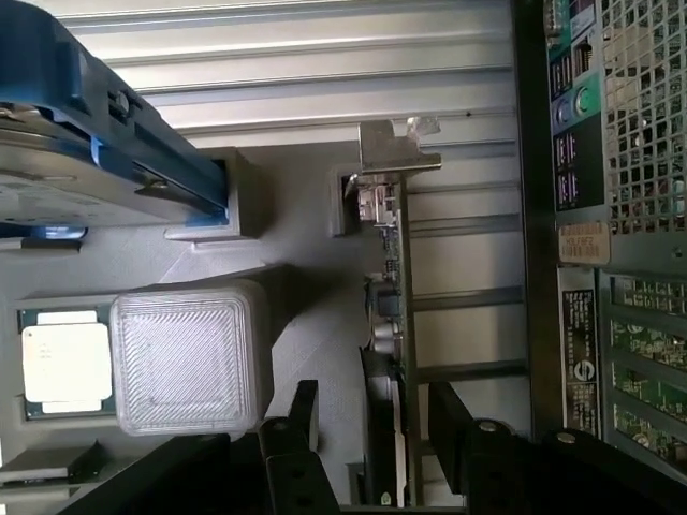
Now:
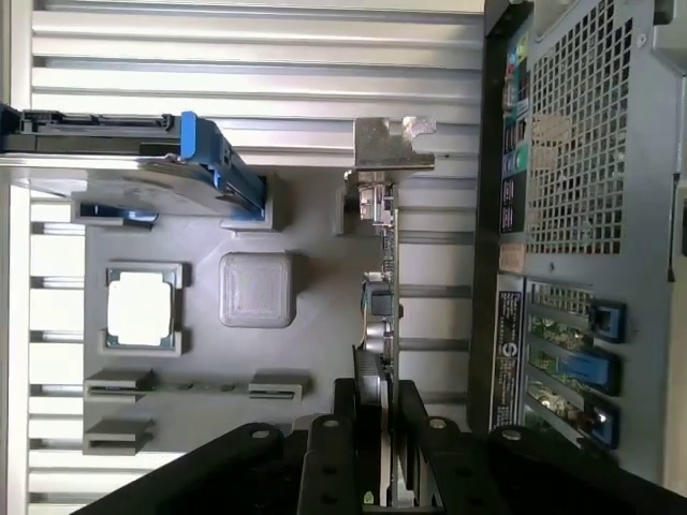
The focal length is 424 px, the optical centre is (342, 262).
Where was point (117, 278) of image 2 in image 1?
[33, 322]
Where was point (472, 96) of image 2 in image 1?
[499, 28]
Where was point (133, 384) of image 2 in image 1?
[64, 472]
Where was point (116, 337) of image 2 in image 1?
[39, 404]
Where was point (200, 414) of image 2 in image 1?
hidden
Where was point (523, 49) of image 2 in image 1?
out of view
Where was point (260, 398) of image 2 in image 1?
hidden
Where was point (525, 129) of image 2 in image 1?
[590, 54]
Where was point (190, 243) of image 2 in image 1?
[135, 263]
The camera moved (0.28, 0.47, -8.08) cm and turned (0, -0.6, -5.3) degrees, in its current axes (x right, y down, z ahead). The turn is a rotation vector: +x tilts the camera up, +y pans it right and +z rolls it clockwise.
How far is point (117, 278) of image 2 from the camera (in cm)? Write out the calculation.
In image 1: (33, 322)
Lens distortion: small
Corrected for the turn = (33, 322) rotated by (0, 0.6, 5.3) degrees = (36, 293)
Disparity in x = 36 - 117 = -81 px
Pixels from centre = 36 - 342 = -306 px
Depth = (focal length * move right - pixels from centre * move ahead) / disparity = (424 * 0.28 - (-306) * (-8.08)) / (-81) = (118.72 - 2472.48) / (-81) = -2353.76 / (-81) = 29.1 cm
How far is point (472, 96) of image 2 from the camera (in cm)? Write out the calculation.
In image 1: (499, 28)
Lens distortion: small
Corrected for the turn = (499, 28) rotated by (0, 0.6, 5.3) degrees = (525, 43)
Disparity in x = 525 - 472 = 53 px
Pixels from centre = 525 - 342 = 183 px
Depth = (focal length * move right - pixels from centre * move ahead) / disparity = (424 * 0.28 - 183 * (-8.08)) / 53 = (118.72 - (-1478.64)) / 53 = 1597.36 / 53 = 30.1 cm
